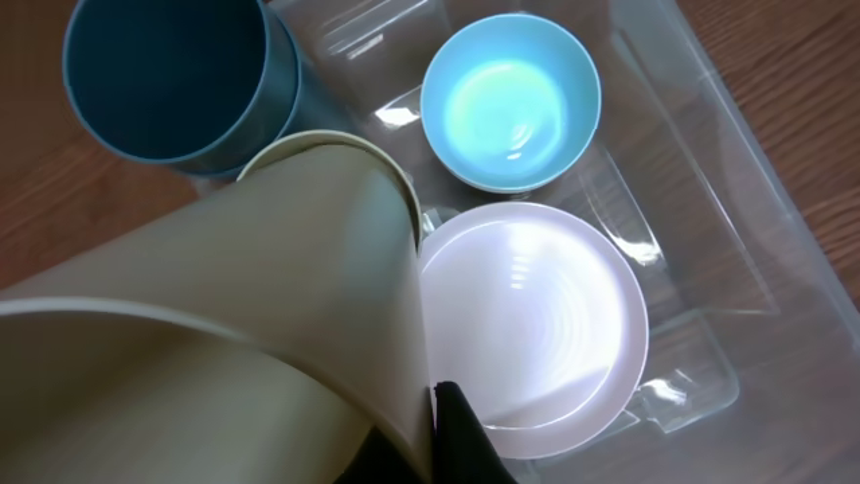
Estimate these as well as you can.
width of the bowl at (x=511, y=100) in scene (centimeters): 12.1
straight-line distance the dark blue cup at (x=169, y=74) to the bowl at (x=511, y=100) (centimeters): 22.0
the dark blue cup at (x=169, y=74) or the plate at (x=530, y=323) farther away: plate
